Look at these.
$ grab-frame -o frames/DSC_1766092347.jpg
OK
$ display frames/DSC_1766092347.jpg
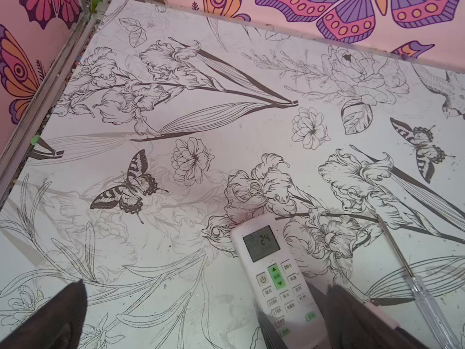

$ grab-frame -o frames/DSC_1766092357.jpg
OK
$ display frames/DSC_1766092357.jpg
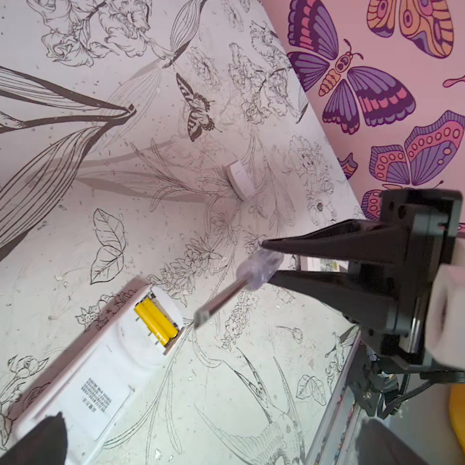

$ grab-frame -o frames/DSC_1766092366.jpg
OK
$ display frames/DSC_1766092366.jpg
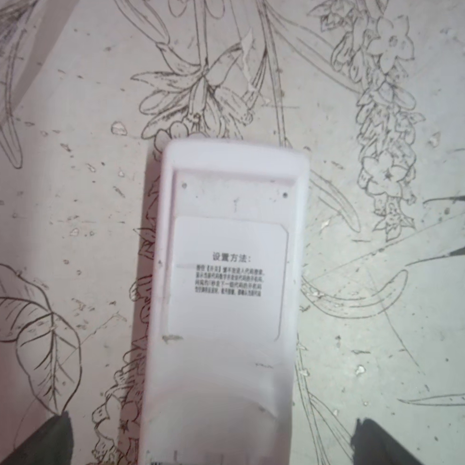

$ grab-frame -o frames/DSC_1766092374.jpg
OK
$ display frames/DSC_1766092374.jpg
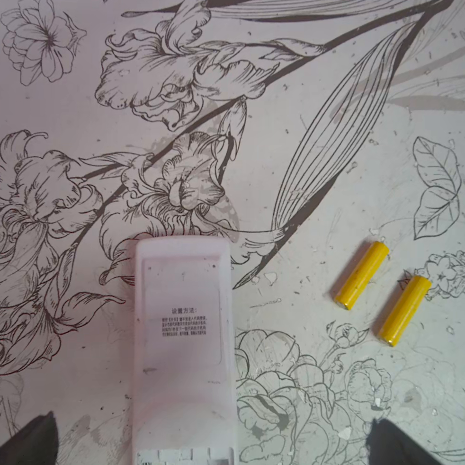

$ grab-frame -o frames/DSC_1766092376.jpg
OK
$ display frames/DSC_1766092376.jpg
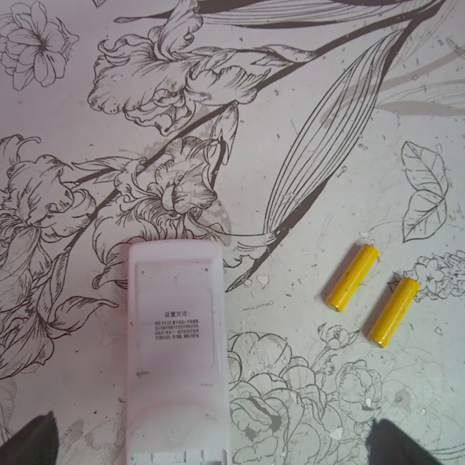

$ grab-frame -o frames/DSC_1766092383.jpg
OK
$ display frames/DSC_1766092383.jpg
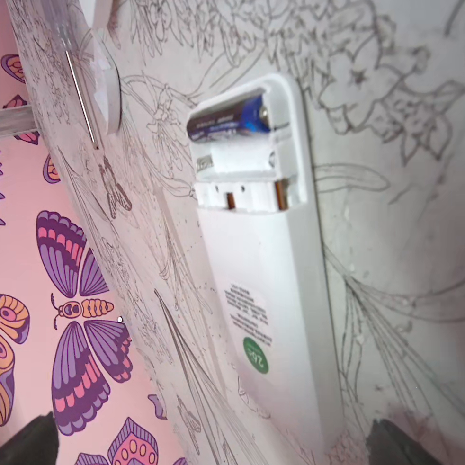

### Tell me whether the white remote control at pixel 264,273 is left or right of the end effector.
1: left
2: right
2

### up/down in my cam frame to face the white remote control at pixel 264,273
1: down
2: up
2

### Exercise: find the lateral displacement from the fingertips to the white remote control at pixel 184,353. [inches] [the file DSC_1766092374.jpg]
Left by 0.5 in

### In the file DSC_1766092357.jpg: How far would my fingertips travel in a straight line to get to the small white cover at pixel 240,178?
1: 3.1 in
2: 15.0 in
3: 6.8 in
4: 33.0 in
2

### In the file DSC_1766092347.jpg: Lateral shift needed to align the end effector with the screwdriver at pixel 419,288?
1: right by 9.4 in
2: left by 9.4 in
1

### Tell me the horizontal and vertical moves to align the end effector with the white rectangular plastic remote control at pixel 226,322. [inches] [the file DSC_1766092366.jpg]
Right by 0.3 in and up by 0.6 in

